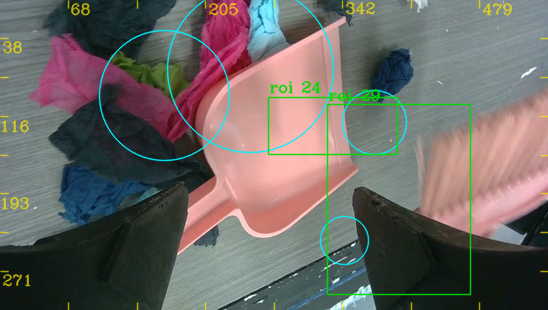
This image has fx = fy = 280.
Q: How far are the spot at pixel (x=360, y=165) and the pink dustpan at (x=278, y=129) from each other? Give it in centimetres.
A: 11.1 centimetres
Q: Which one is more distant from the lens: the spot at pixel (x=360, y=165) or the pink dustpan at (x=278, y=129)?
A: the spot at pixel (x=360, y=165)
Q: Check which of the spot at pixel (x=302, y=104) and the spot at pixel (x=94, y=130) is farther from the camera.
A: the spot at pixel (x=302, y=104)
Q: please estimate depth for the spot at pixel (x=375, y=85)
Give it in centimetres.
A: 23.2 centimetres
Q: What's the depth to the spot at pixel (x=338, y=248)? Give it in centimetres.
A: 33.5 centimetres
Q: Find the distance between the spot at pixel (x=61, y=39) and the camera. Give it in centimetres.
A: 12.7 centimetres
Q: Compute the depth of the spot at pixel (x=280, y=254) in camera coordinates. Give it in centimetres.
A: 29.1 centimetres
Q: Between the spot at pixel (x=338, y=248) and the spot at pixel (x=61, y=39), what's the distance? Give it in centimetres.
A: 31.8 centimetres
